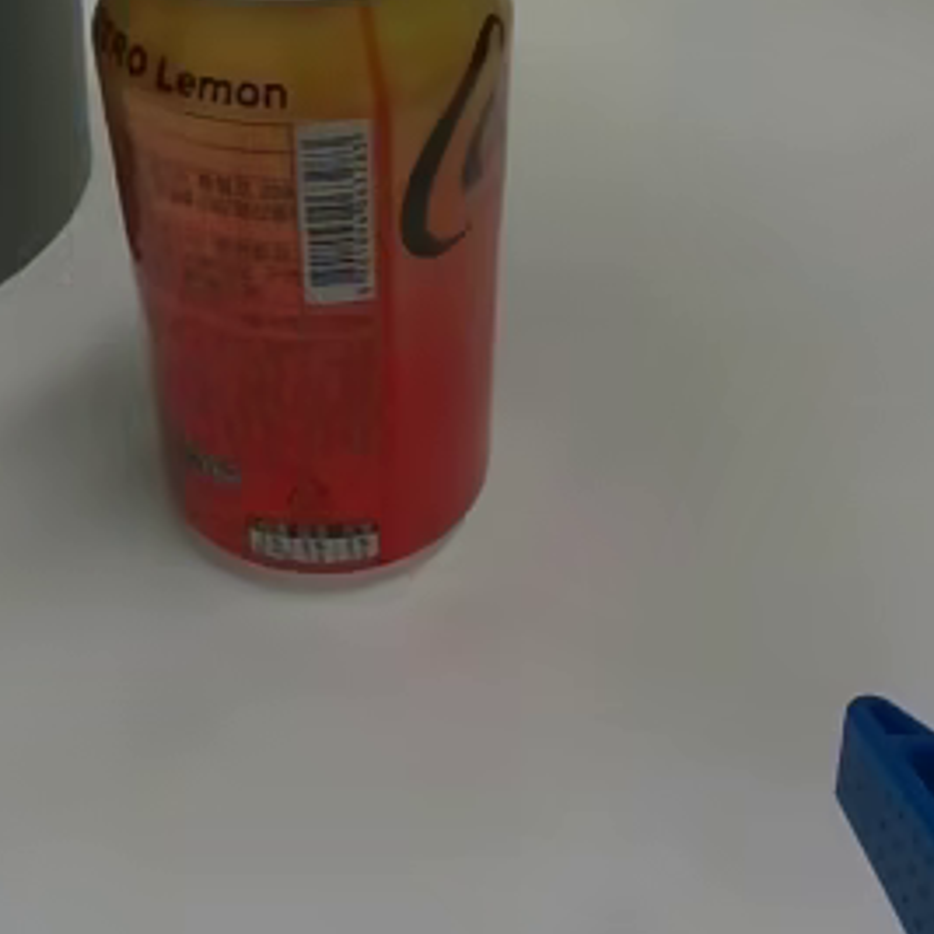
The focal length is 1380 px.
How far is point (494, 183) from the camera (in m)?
0.223
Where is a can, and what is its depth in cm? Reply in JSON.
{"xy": [302, 106], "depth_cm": 19.2}
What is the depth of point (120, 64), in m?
0.202
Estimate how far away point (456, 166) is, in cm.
20.8
